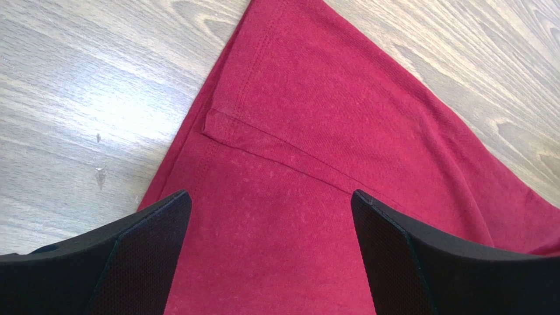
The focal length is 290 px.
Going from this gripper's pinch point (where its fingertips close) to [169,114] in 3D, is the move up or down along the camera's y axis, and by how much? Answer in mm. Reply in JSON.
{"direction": "up", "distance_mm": 52}

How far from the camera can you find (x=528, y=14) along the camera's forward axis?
1.224 ft

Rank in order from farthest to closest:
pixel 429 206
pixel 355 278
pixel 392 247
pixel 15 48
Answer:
pixel 429 206 > pixel 355 278 > pixel 15 48 > pixel 392 247

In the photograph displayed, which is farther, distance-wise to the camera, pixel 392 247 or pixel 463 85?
pixel 463 85

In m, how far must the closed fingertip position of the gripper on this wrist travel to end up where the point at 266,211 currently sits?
0.089

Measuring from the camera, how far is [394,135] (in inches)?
11.27

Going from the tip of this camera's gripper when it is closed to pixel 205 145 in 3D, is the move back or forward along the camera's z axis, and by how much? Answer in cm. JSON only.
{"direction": "forward", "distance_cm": 6.3}

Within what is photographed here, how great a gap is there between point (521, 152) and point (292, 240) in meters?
0.352

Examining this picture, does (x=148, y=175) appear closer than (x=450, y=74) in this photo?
Yes

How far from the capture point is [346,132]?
0.856 ft

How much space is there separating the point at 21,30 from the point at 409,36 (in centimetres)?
31.5

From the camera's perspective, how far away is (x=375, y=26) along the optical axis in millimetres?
272

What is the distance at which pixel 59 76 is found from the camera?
176mm

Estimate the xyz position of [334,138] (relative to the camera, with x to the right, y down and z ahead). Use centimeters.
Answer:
(4.8, -2.0, 25.6)

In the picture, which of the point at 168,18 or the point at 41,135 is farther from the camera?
the point at 168,18

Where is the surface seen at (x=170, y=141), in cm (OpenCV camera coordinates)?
(-8.0, -1.5, 20.3)

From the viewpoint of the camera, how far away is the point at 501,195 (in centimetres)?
36.3

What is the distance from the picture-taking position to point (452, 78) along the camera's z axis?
1.045 feet

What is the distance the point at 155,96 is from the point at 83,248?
146 mm

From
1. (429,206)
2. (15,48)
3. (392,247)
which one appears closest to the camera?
(392,247)

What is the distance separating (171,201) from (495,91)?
403 mm

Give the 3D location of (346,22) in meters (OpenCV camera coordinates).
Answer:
(0.059, -0.125, 0.255)

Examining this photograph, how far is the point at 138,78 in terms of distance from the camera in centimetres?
19.3

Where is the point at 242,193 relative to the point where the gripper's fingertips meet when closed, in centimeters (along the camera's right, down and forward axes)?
(-2.5, 0.6, 7.7)

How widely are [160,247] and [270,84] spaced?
0.514 feet

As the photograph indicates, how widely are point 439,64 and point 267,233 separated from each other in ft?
0.850

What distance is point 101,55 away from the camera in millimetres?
184
